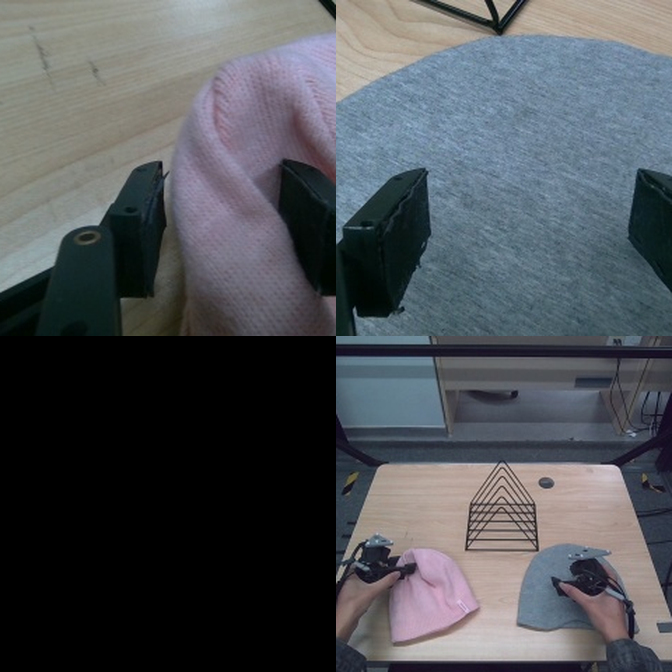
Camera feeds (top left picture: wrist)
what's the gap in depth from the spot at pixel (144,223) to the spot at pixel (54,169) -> The depth gap between the spot at pixel (144,223) and the farther spot at pixel (54,169) is 58 mm.
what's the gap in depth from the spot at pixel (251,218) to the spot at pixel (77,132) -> The depth gap between the spot at pixel (251,218) and the farther spot at pixel (77,132) is 55 mm.
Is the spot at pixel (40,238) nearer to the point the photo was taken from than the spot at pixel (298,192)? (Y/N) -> N
